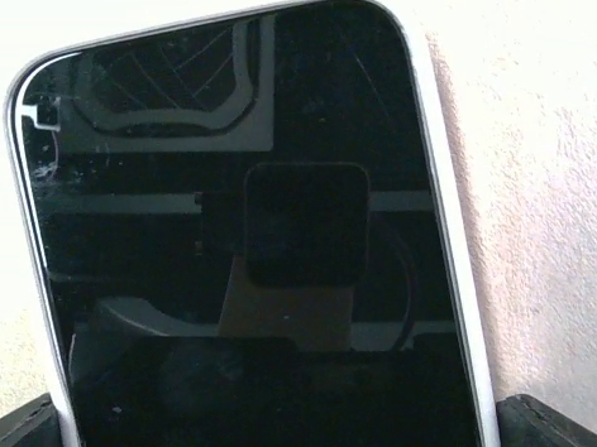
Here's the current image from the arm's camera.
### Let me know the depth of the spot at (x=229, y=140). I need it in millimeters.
83 mm

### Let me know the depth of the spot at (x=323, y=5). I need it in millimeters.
82 mm

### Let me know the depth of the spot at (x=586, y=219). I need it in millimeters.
95 mm

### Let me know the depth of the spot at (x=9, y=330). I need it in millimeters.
93 mm

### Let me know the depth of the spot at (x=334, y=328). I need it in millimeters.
84 mm

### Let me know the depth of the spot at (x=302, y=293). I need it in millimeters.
84 mm

